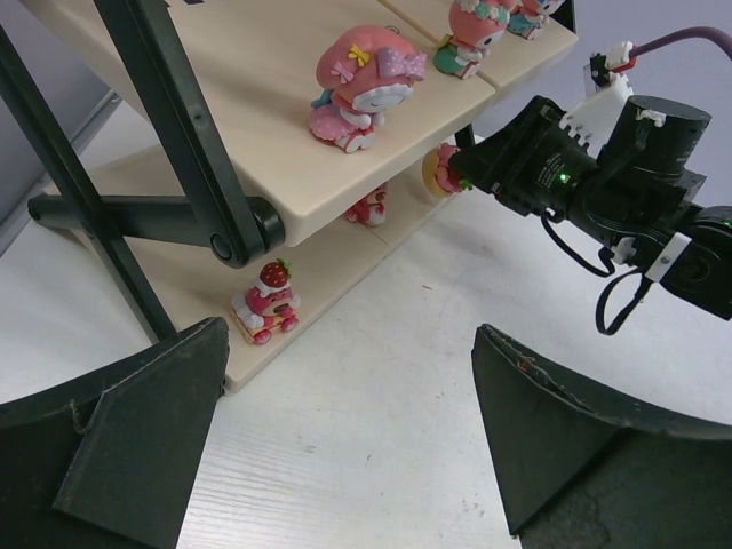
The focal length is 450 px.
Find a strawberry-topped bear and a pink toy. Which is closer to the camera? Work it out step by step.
Strawberry-topped bear: pixel (268, 305), depth ~ 35.2 cm
Pink toy: pixel (367, 73), depth ~ 17.6 cm
Depths: 17.6 < 35.2
Closer to the camera: pink toy
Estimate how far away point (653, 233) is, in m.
0.34
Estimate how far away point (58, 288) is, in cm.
36.7
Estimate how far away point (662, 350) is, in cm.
61.5
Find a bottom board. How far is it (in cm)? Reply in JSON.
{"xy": [195, 286], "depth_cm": 38.1}
